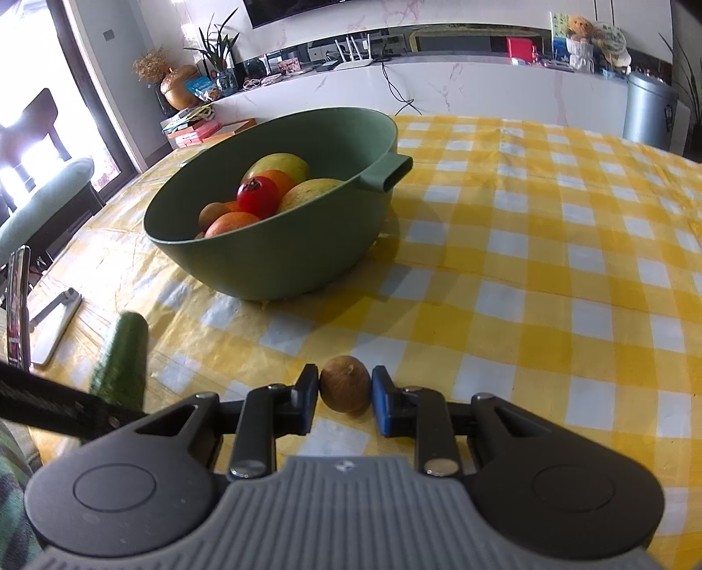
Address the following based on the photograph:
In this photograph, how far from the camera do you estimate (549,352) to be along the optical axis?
6.10 inches

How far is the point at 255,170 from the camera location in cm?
25.7

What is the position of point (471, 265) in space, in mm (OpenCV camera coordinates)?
(84, -20, 210)

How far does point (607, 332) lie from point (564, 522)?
0.545ft

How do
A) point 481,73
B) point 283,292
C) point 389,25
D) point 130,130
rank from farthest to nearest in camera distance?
point 130,130, point 389,25, point 481,73, point 283,292

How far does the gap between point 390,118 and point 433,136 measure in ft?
0.605

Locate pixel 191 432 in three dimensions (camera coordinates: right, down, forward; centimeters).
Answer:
(-3.6, 3.2, 6.7)

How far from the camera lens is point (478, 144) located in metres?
0.326

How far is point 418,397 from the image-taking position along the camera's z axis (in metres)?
0.094

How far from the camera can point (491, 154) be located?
30.6 centimetres

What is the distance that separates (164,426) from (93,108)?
9.728 ft

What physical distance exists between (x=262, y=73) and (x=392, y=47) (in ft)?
2.989

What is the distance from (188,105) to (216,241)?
2378 millimetres

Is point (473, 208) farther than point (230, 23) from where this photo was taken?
No

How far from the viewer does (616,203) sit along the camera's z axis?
0.711ft

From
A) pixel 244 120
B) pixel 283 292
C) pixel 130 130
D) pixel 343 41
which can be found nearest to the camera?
pixel 283 292

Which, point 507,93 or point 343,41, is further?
point 343,41

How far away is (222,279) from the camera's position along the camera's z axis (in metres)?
0.189

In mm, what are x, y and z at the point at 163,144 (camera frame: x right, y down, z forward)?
(-1559, -1297, 2284)

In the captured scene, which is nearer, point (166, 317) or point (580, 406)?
point (580, 406)

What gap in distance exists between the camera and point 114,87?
5.552 feet

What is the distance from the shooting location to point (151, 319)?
244 mm

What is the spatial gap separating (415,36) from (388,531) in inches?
76.76
